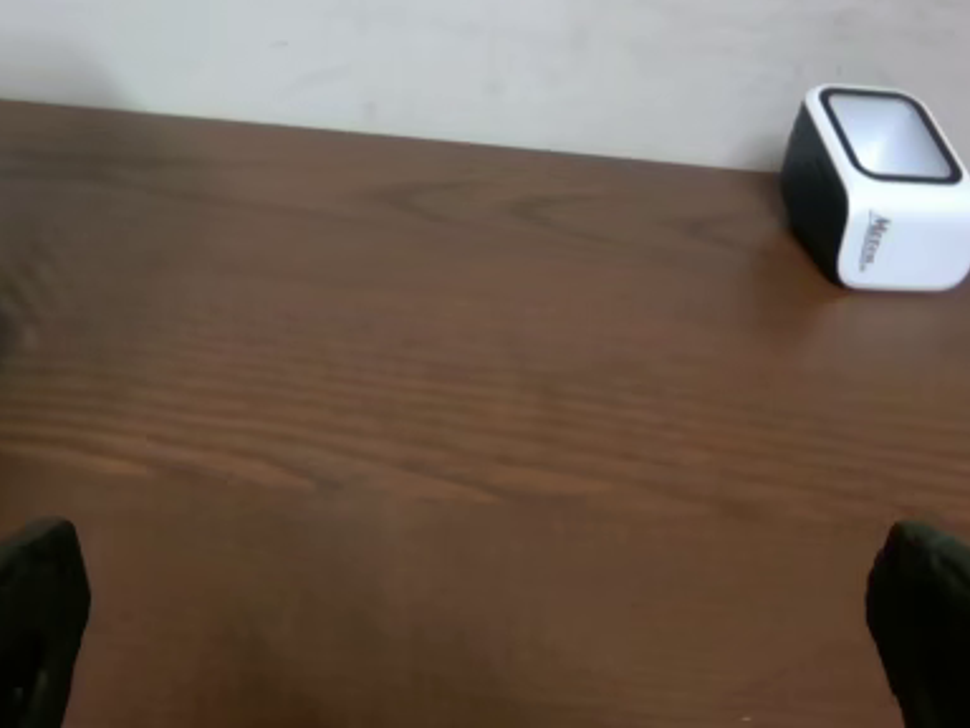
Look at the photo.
Q: Is the white barcode scanner left or right of the robot hand?
A: right
Q: how far till the fingertips are even with the white barcode scanner
A: 36.8 centimeters
